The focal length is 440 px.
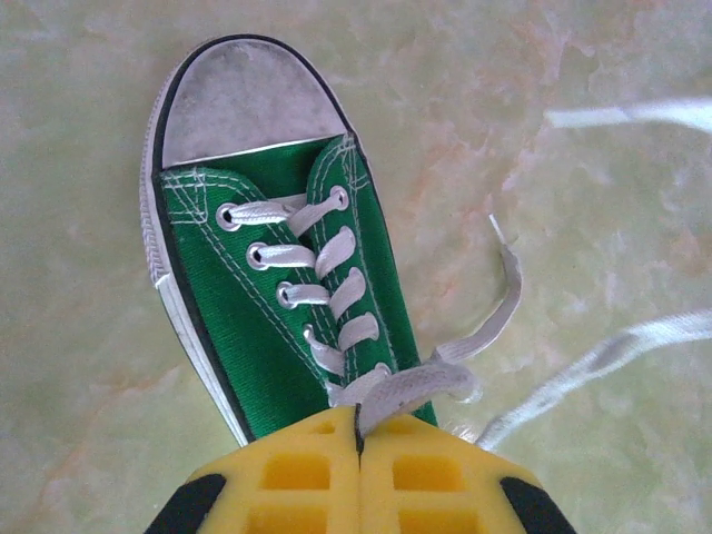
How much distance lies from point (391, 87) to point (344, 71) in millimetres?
26

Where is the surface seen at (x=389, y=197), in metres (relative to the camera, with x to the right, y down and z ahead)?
(0.017, -0.034, 0.217)

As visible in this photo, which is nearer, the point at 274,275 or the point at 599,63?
the point at 274,275

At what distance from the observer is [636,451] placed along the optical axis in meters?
0.24

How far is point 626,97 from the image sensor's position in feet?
0.99

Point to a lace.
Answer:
[406,384]

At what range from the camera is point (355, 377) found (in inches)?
5.18

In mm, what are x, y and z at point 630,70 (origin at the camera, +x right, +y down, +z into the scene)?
(197, -141, 310)

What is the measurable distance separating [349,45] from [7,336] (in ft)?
0.65

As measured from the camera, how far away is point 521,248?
24.0cm

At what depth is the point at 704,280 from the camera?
29.0 centimetres

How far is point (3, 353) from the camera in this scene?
14.8cm

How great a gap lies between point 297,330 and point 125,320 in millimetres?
67

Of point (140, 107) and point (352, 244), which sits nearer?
point (352, 244)

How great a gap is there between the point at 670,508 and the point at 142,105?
335mm

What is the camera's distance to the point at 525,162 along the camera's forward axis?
0.25m

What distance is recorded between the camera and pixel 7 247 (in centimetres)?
15.5
